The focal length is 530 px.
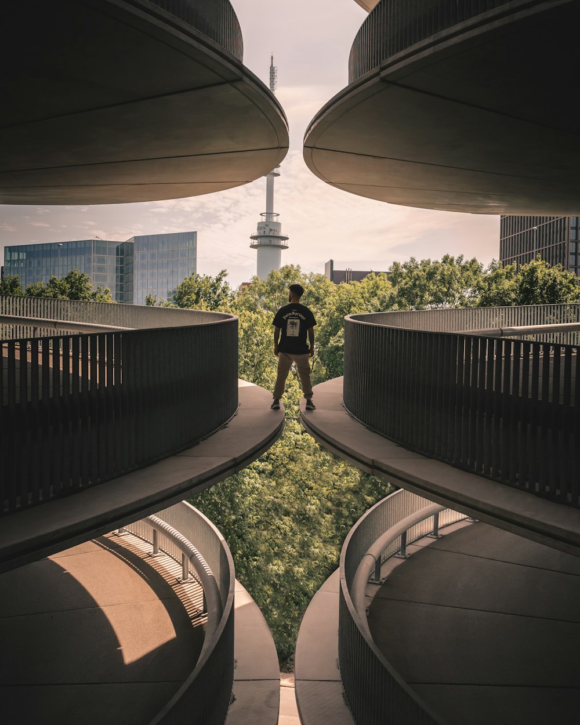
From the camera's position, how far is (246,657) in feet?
34.3

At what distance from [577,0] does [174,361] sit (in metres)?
5.61

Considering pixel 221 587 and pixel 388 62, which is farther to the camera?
pixel 221 587

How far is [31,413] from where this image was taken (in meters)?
5.28

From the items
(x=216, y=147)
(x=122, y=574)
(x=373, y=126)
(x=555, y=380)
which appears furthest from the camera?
(x=122, y=574)

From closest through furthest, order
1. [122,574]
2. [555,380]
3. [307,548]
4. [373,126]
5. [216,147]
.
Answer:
1. [555,380]
2. [373,126]
3. [216,147]
4. [122,574]
5. [307,548]

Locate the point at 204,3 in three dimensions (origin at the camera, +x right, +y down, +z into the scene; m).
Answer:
(-0.94, -3.93, 5.85)

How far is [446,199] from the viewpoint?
45.7ft

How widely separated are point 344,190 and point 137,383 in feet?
27.0

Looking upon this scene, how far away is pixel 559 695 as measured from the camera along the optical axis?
709 cm

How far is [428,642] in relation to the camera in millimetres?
8555

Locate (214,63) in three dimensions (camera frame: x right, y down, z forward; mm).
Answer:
(-815, -3220, 5754)

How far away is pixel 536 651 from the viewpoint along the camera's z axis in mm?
8070

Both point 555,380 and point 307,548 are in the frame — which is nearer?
point 555,380

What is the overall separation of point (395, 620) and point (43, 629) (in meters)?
5.86

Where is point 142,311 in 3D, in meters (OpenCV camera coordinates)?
(-4.41, -1.52, 16.02)

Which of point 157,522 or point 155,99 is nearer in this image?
point 155,99

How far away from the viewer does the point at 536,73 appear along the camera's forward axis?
225 inches

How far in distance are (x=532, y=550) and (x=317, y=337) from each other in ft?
136

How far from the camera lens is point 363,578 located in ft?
31.1

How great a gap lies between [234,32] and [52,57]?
2.31m

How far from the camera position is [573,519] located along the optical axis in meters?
5.20

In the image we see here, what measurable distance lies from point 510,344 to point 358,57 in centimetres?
434
